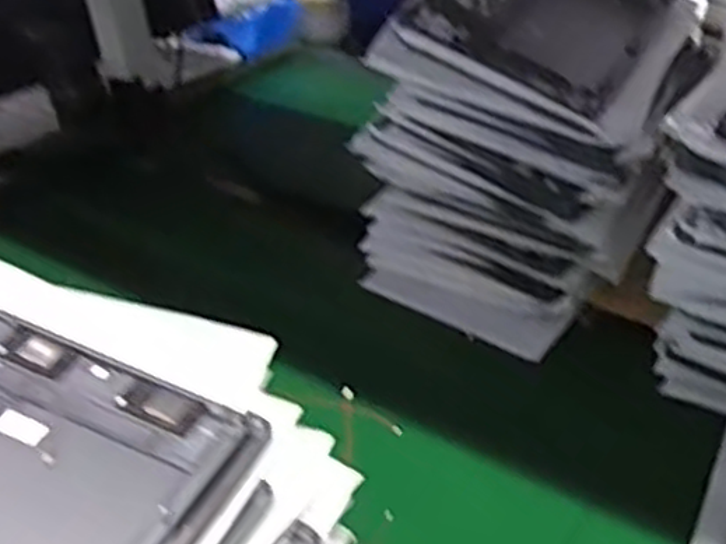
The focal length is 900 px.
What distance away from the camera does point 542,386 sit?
1.012m

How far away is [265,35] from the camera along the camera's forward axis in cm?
125.0

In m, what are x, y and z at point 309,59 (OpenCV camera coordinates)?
(-0.072, -0.299, 1.280)

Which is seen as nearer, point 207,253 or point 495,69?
point 495,69

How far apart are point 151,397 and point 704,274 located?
1.112ft

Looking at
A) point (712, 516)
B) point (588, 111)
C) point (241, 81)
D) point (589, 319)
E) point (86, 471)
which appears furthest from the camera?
point (241, 81)

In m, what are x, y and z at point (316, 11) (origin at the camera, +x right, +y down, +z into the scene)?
(-0.063, -0.367, 1.284)

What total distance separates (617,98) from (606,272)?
135 millimetres

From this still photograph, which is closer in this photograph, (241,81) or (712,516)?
(712,516)

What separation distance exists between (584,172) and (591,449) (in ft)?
1.382

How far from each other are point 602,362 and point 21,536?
2.333 ft

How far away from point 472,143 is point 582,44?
132 millimetres

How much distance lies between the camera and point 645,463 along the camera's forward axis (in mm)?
934

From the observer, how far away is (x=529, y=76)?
66.6 cm

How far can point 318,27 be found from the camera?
4.217 ft

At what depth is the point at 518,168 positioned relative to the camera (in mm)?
684

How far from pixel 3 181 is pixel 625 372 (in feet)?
2.265

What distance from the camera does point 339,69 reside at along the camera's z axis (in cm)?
128.5

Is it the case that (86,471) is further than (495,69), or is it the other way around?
(495,69)

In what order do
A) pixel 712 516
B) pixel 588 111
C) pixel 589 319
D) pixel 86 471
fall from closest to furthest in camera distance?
pixel 86 471 < pixel 712 516 < pixel 588 111 < pixel 589 319

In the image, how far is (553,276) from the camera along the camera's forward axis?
705mm

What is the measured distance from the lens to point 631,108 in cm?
65.5

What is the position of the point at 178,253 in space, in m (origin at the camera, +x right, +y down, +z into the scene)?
(-0.201, -0.020, 1.029)
